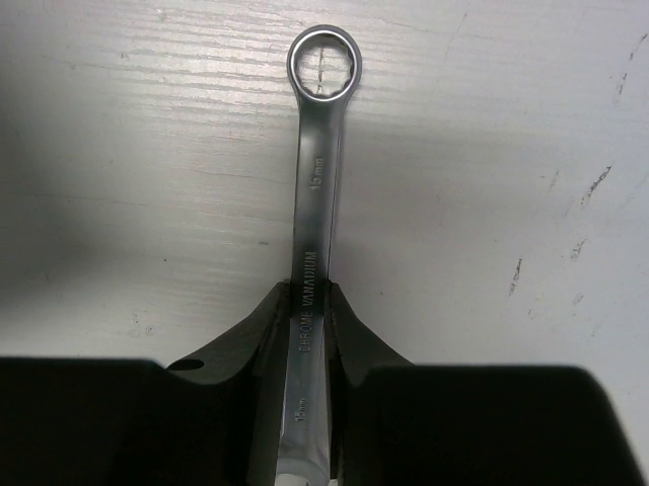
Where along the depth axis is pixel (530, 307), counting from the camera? 155 mm
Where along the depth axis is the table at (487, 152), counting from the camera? 137 mm
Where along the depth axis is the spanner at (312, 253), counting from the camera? 142 mm
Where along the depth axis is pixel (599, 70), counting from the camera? 131 mm
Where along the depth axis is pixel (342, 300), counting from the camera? 126 mm
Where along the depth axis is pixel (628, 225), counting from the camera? 146 mm
